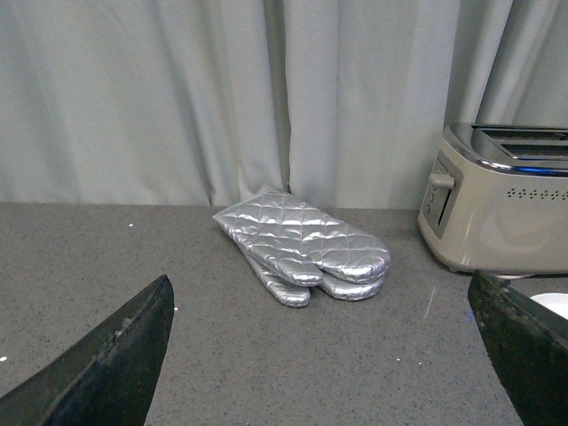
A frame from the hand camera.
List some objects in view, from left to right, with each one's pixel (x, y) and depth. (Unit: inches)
- white curtain: [205, 102], 23.0 in
- silver oven mitt: [289, 295], 18.4 in
- silver oven mitt: [292, 240], 21.4 in
- beige toaster: [495, 201], 17.7 in

